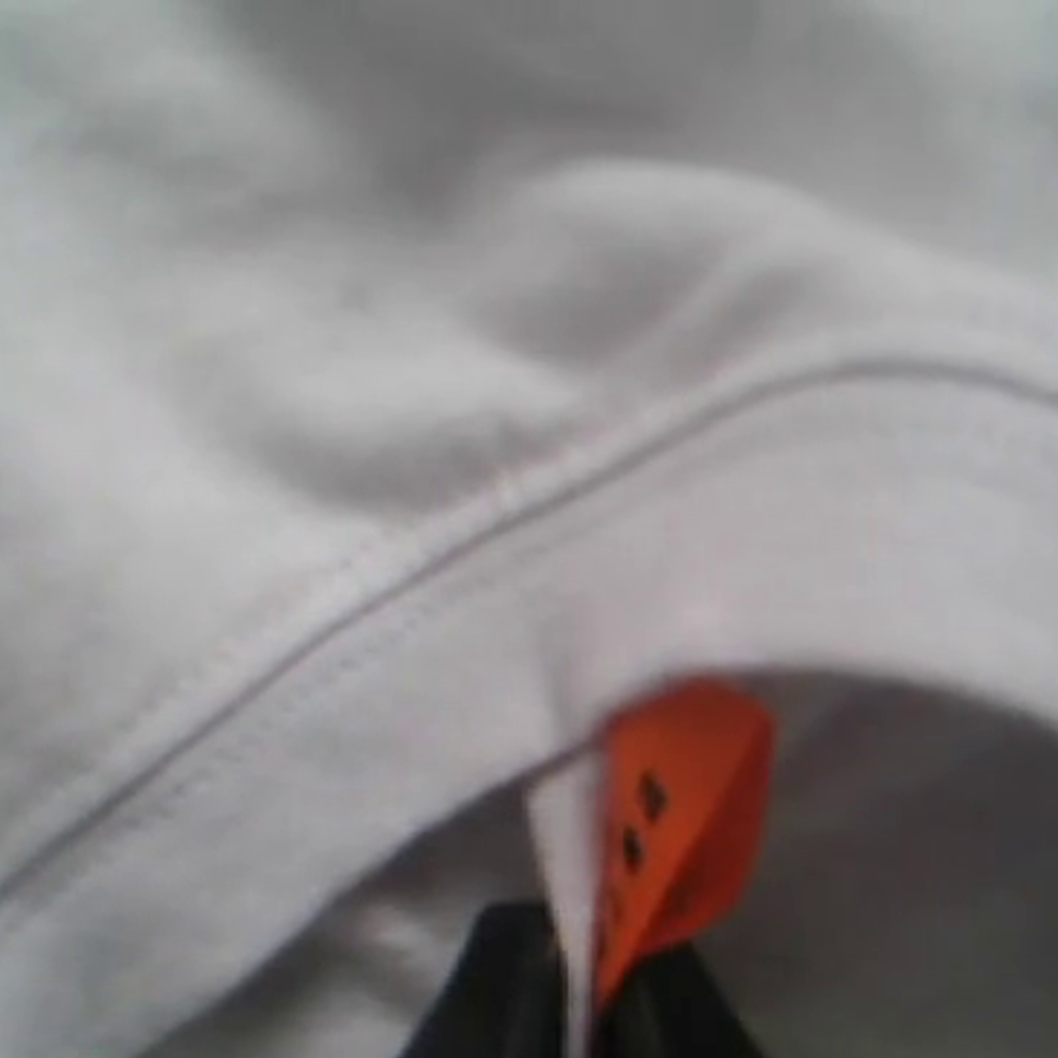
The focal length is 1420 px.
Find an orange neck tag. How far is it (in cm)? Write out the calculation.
Position in the image: (673, 824)
Edge pixels: (676, 944), (690, 678)
Apparent span = √((690 − 676)² + (944 − 678)²) = 266 px
True span ≈ 2.1 cm
Depth = focal length × true span ÷ apparent span = 1420 × 2.1 ÷ 266 = 11.2 cm
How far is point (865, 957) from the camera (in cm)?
12.4
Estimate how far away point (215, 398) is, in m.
0.113
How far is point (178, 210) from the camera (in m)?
0.112
